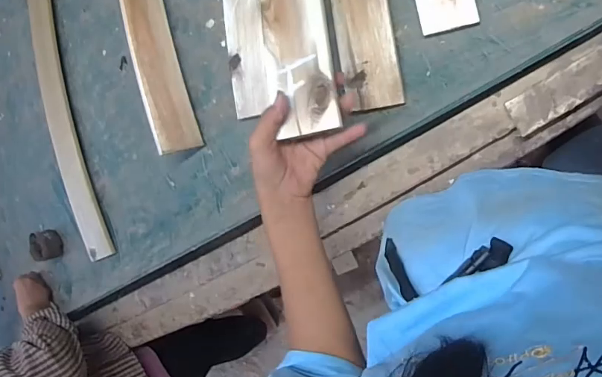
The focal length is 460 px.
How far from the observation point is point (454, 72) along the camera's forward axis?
50.1cm

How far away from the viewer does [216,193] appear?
2.196 ft

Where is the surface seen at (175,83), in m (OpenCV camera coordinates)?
(-0.191, -0.143, 0.655)

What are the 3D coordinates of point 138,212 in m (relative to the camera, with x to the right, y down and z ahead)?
(-0.279, 0.050, 0.755)

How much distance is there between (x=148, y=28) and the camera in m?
0.635

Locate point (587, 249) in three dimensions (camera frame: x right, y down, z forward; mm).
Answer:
(248, 65, 353)

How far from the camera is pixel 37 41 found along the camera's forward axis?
30.86 inches

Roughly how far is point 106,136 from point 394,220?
0.529 metres

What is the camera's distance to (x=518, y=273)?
33.7 cm

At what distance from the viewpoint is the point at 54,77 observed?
0.769 metres

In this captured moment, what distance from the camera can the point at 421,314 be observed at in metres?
0.354

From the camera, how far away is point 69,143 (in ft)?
2.529

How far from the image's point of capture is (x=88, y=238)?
79.0 cm
